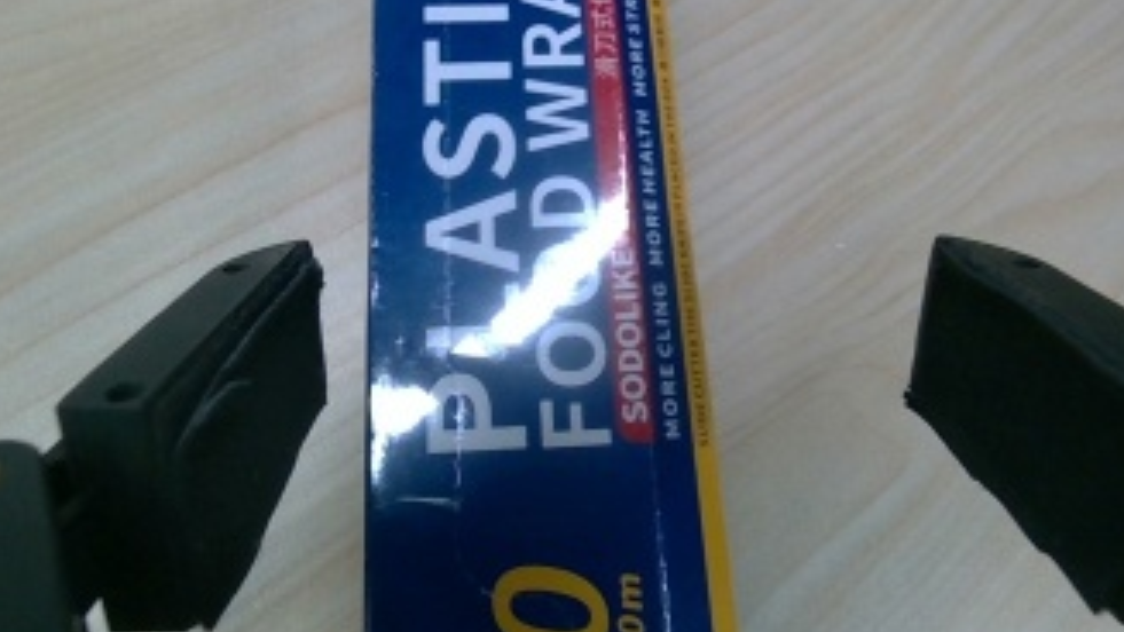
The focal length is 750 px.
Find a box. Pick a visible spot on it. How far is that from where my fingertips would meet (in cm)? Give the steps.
Where the fingertips would meet: at (610, 279), depth ≈ 11.4 cm
Box: at (544, 520), depth ≈ 9.9 cm
Ahead = object depth − fingertip depth = 9.9 − 11.4 = -1.5 cm
Right of the fingertips ≈ -1.0 cm
Down from the fingertips ≈ 3.1 cm
Distance = √(ahead² + right² + down²) = √((-1.5)² + (-1.0)² + 3.1²) = 3.6 cm
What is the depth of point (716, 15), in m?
0.191
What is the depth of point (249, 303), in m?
0.079
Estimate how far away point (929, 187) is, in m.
0.188
